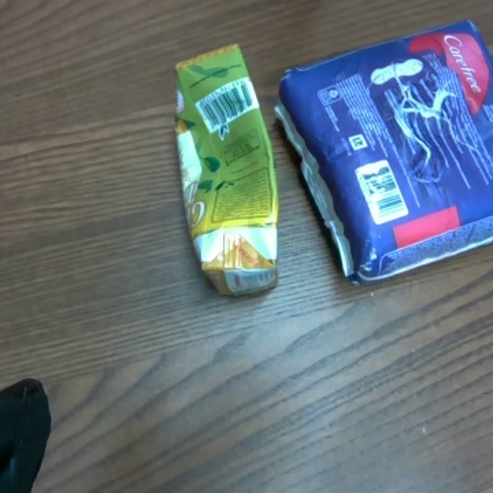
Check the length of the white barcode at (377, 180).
roughly 33 millimetres
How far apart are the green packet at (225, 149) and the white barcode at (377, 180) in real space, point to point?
roughly 83 millimetres
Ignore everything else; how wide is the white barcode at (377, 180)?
roughly 19 millimetres
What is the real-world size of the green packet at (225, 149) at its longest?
roughly 137 millimetres
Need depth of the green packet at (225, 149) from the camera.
roughly 240 millimetres
